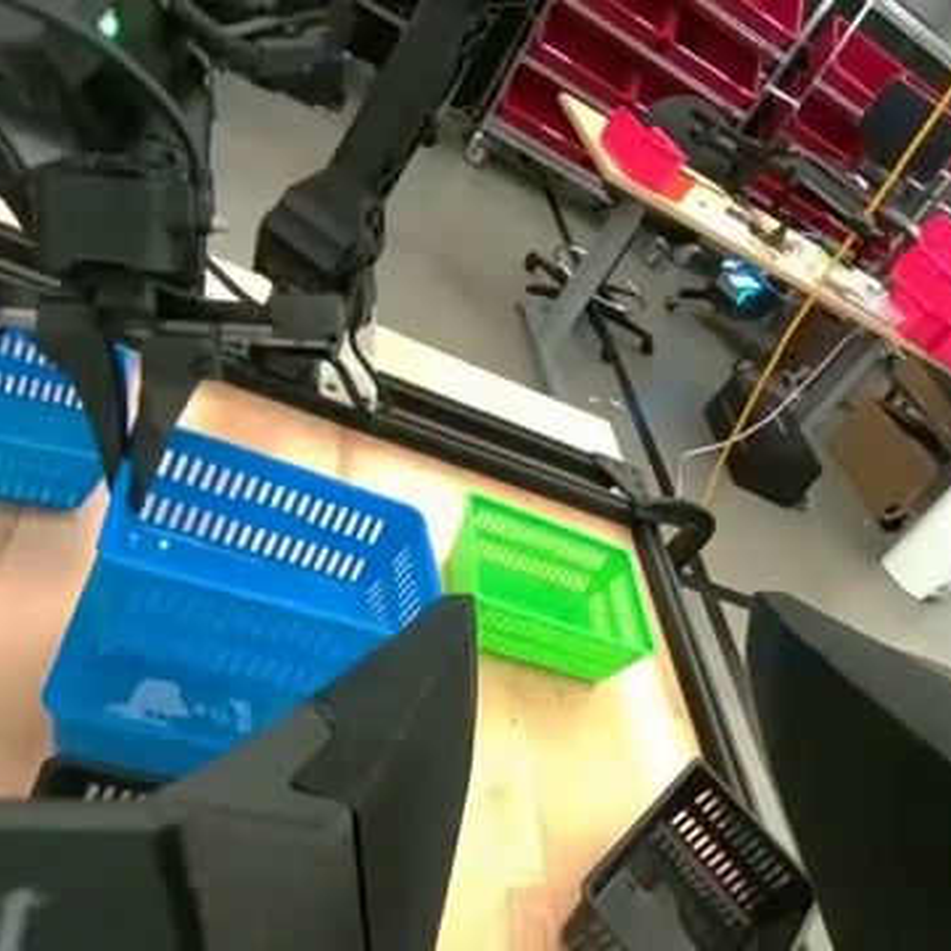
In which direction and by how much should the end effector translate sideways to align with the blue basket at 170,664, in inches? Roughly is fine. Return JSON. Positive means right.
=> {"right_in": -7}
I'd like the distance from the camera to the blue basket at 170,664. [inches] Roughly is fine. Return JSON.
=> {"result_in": 16}
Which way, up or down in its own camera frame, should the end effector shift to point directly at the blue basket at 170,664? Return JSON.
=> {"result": "down"}
